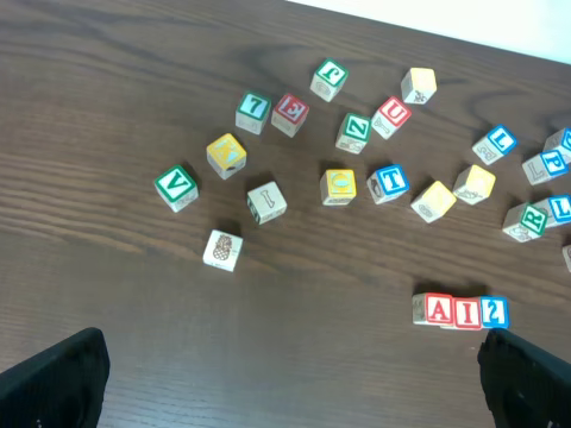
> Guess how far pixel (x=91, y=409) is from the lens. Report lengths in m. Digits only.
0.089
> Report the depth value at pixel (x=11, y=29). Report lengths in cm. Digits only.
43.1
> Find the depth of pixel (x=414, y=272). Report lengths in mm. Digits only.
417
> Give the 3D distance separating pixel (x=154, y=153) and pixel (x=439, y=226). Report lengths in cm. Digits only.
32.6
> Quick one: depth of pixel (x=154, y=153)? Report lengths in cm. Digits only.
41.3
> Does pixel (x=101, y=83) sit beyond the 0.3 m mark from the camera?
yes
